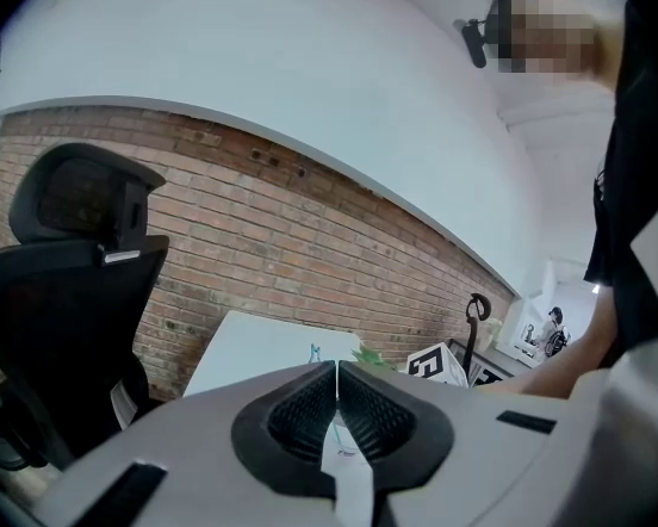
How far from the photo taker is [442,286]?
112.5cm

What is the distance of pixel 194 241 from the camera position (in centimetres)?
60.9

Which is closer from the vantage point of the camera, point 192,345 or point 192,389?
point 192,389

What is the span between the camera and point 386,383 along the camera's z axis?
7.1cm

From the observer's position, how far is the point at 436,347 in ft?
0.669

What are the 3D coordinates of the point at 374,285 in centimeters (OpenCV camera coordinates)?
(24.0, 11.5, 91.4)

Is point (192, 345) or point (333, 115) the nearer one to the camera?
point (333, 115)

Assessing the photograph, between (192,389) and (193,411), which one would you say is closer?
(193,411)

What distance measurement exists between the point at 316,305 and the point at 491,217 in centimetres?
139.7

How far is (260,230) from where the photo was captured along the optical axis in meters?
0.690

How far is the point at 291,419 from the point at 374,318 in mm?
965

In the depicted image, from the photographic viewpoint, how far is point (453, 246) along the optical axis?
1.099 meters

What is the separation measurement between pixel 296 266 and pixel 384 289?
0.493 m

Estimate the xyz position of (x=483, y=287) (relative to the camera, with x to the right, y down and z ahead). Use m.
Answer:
(1.465, 0.219, 1.375)

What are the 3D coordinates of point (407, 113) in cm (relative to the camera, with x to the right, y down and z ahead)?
(36.1, -71.5, 67.4)

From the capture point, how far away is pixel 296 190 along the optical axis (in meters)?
0.711

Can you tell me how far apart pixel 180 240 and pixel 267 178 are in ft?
1.377

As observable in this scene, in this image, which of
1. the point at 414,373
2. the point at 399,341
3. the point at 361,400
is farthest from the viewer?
the point at 399,341

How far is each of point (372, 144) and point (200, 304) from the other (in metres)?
0.956

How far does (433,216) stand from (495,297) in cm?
162.6

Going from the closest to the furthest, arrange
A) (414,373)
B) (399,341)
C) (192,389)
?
1. (414,373)
2. (192,389)
3. (399,341)

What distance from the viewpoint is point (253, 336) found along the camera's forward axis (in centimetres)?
56.9

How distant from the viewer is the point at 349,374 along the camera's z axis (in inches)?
3.44
